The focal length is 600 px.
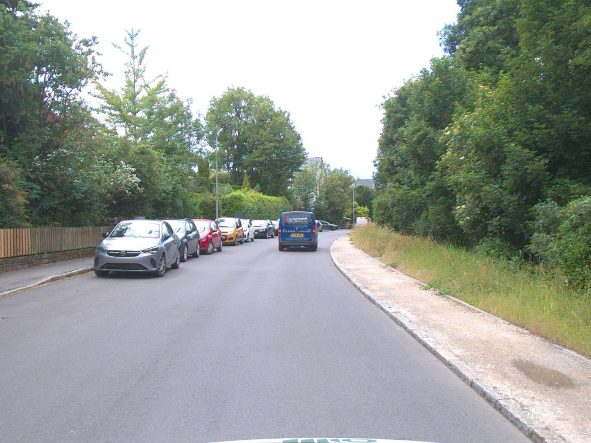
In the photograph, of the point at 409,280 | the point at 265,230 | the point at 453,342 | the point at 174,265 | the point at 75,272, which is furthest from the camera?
the point at 265,230

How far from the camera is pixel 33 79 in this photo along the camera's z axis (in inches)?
680

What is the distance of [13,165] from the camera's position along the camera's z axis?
16.0 metres

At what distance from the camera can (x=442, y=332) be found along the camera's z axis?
783cm

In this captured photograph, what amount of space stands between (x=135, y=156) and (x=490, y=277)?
20.6 meters

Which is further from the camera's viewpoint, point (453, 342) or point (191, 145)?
point (191, 145)

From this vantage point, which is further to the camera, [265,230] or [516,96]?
[265,230]

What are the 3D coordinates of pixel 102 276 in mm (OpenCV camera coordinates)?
(-5054, 1375, 15685)

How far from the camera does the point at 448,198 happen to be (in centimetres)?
2278

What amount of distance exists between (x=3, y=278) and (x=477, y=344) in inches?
466

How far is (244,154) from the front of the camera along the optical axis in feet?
249

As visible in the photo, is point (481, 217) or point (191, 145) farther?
point (191, 145)

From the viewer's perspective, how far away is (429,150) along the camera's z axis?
73.9 ft

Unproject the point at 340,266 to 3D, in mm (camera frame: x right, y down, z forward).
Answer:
(1416, 1381, 19039)

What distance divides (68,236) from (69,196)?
52.1 inches

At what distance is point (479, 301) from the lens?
1050cm

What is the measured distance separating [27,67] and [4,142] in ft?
8.90

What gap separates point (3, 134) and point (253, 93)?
59696 mm

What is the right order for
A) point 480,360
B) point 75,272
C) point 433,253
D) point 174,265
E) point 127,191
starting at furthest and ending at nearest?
point 127,191
point 174,265
point 433,253
point 75,272
point 480,360

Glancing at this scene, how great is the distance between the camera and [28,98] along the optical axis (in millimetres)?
18440

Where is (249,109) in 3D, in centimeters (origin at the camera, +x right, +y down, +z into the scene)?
(-616, -1425, 7935)

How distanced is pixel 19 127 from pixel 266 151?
2059 inches

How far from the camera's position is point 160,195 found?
99.4ft
